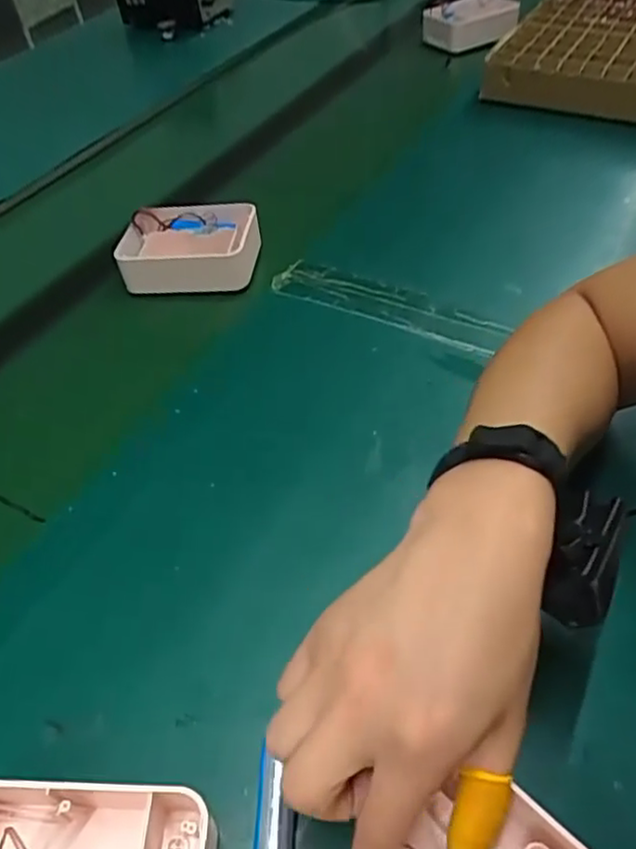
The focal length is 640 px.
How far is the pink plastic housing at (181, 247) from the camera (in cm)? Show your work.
Endpoints: (113, 253), (261, 245)
Actual span: about 15.0 cm
Apparent span = sqrt((261 - 113)^2 + (253 - 245)^2) = 148 px
Distance from the camera = focal length * actual span / apparent span = 640 * 15.0 / 148 = 64.9 cm
